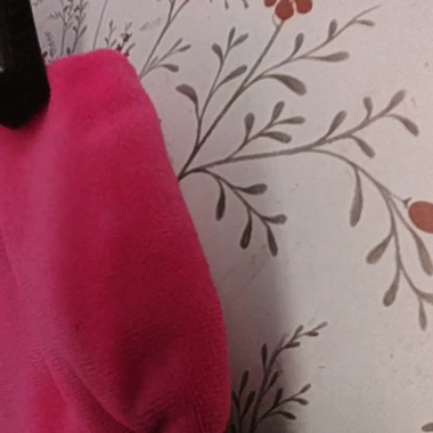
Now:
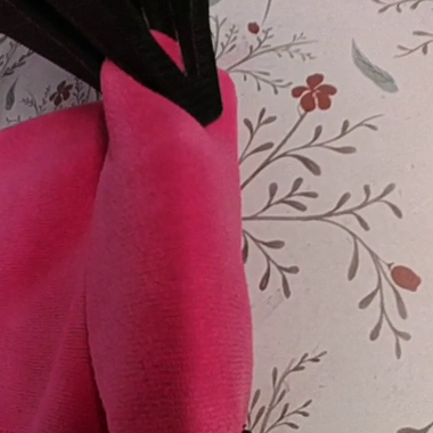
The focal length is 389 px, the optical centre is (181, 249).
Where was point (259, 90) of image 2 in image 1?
[227, 8]
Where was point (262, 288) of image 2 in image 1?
[244, 246]
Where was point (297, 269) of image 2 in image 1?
[285, 218]
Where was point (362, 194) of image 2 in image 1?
[362, 110]
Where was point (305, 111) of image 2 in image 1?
[282, 19]
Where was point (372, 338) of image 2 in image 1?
[386, 304]
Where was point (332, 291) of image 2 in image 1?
[330, 242]
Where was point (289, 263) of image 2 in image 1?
[275, 211]
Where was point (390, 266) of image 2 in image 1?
[406, 202]
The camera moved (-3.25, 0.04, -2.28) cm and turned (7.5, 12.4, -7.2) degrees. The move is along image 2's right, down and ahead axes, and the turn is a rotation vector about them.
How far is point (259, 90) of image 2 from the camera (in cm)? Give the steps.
In image 1: (227, 8)
Lens distortion: too large to triangulate
Depth ≈ 14.6 cm
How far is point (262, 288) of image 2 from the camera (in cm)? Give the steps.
In image 1: (244, 246)
Lens distortion: small
Without the rotation = (244, 246) rotated by (-7.5, -12.4, 7.2) degrees = (156, 300)
Disparity in x = 156 - 262 = -106 px
Pixels from centre = 156 - 181 = -25 px
Depth = (focal length × move right - pixels from centre × move ahead) / disparity = (389 × (-3.25) - (-25) × (-2.28)) / (-106) = (-1264.25 - 57) / (-106) = -1321.25 / (-106) = 12.5 cm
